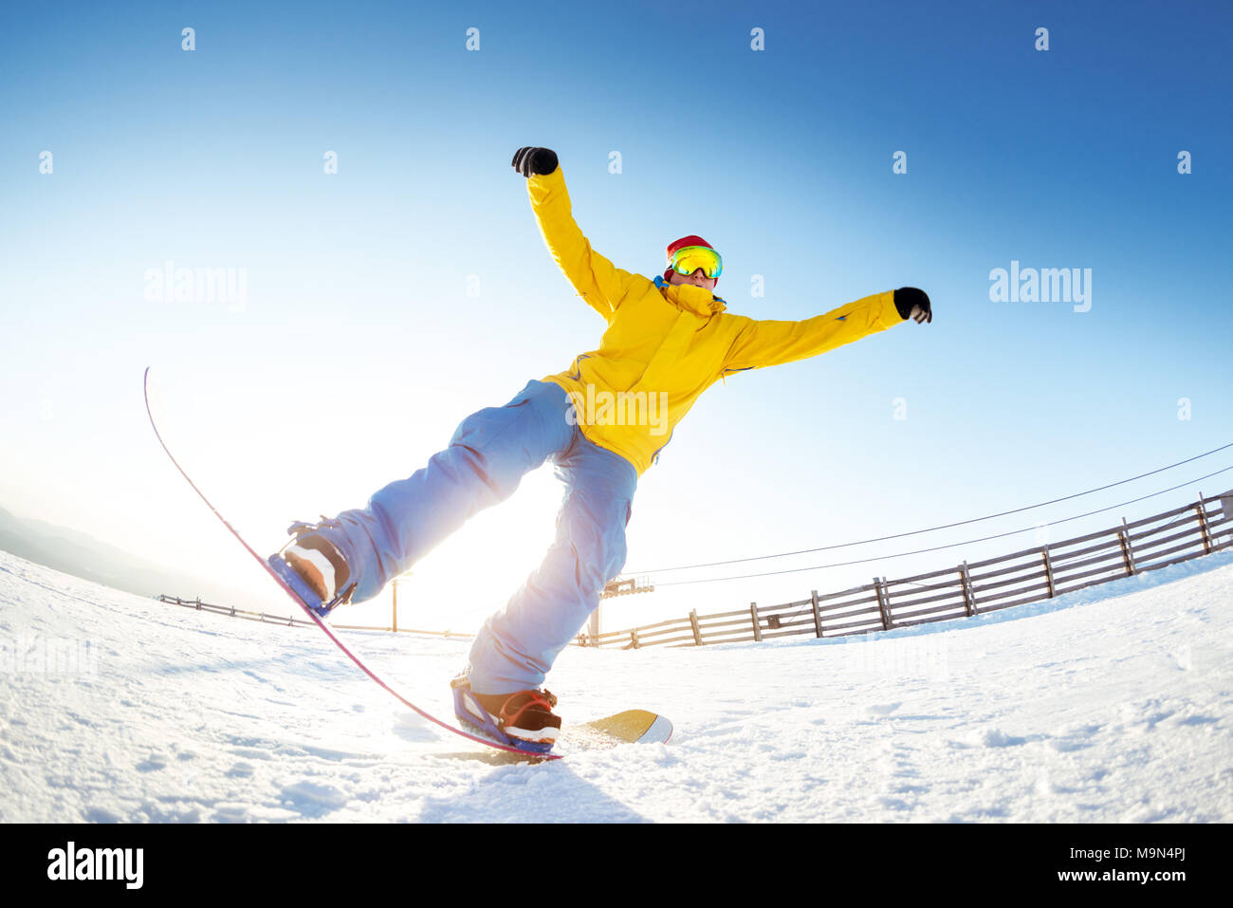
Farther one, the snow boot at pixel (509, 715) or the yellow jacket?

yellow jacket

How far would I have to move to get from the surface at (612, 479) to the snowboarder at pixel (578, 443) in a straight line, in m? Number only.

0.15

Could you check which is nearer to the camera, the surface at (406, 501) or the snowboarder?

surface at (406, 501)

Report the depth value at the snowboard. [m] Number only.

1.63

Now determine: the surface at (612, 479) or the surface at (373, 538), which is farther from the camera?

surface at (612, 479)

